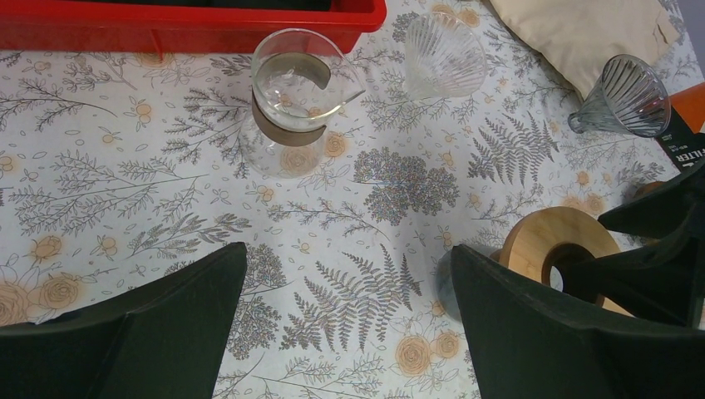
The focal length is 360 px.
Now find how far the ribbed grey dripper at x=628, y=95 is from point x=448, y=226. Answer: 30.9 cm
Which of these two is further from the camera: point x=22, y=305, the ribbed grey dripper at x=628, y=95? Answer: the ribbed grey dripper at x=628, y=95
What's the range from the camera to point x=448, y=226? Answer: 41.3 cm
Is point x=495, y=347 more distant from the camera than 5 cm? Answer: yes
